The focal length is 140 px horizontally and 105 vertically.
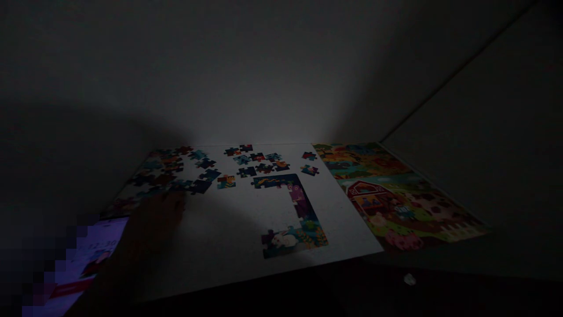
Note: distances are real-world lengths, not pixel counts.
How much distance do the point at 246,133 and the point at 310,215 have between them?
1.360ft

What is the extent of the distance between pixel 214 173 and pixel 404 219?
0.52 m

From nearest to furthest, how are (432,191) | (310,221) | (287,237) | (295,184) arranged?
(287,237) → (310,221) → (295,184) → (432,191)

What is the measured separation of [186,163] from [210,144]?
0.13 m

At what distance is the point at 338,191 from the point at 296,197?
129mm

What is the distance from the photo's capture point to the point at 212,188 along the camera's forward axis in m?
0.36

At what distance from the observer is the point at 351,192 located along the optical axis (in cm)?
39.0

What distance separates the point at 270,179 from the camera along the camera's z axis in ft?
1.32

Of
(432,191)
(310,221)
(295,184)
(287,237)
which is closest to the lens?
(287,237)

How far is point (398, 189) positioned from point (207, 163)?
0.60 metres

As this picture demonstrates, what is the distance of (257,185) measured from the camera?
38.0cm

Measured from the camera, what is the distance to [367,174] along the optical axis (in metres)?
0.46

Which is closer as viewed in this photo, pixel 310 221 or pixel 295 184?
pixel 310 221

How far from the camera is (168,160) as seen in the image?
1.412 feet

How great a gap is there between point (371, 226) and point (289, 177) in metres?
0.25

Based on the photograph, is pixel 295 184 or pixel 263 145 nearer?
pixel 295 184

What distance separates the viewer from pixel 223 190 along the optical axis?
360 millimetres

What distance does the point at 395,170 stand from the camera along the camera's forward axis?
0.50 m

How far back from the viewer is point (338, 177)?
432 millimetres

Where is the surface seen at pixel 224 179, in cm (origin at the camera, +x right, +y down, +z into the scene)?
(-15.5, 7.6, 38.8)

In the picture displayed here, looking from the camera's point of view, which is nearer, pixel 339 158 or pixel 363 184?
pixel 363 184

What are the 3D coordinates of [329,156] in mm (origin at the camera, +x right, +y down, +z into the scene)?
(189, -13, 516)

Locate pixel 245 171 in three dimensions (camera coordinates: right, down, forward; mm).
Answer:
(-103, 50, 418)
